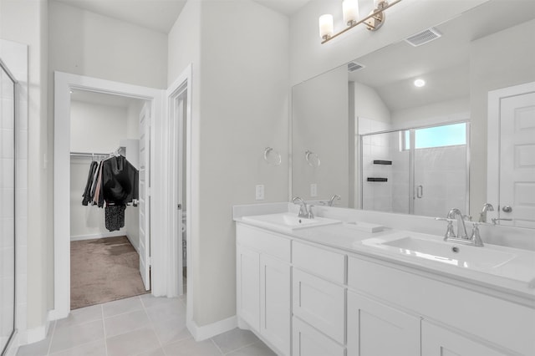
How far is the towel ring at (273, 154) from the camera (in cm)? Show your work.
Edges: (272, 147), (272, 164)
Real size ≈ 14.7 cm
Size in the image = 164 - 147 = 17 px
Focal length ≈ 280 px
Distance = focal length × real size / size in the image = 280 × 14.7 / 17 = 242.1 cm
